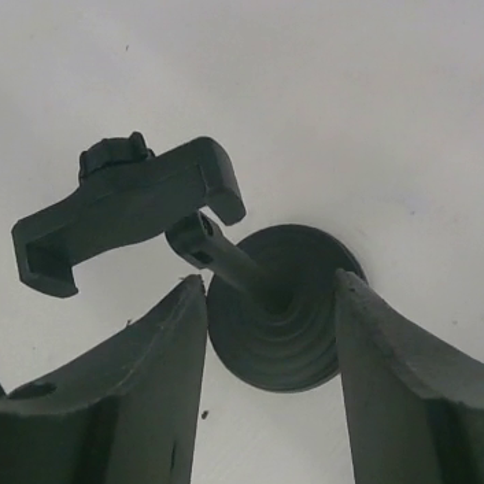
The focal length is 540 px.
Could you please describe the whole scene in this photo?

A dark stand with a round, ridged base and a bracket-like holder at the top of its pole is seen from above on a pale, plain surface. Two dark gripper fingers reach in from the bottom of the photo, one on each side of the base. A few small dark specks are scattered on the surface.

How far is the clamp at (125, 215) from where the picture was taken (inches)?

around 7 inches

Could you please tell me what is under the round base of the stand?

A pale, plain surface.

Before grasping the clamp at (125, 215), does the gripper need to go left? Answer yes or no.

yes

